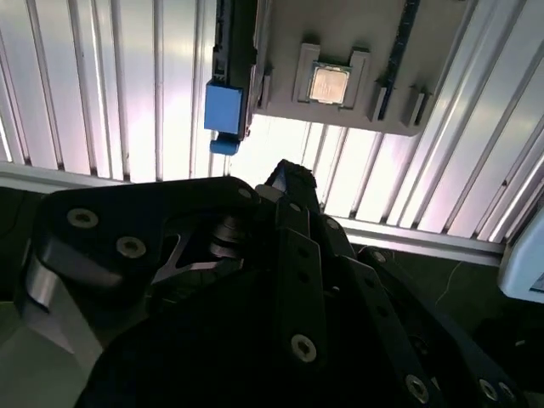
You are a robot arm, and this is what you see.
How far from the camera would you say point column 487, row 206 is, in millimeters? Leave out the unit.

403

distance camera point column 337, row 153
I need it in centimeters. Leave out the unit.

37.8

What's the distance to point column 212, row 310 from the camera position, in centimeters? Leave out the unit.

7.2

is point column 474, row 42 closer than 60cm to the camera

yes

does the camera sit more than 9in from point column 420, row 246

yes

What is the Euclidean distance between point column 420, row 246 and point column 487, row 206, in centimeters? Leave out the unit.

9.2

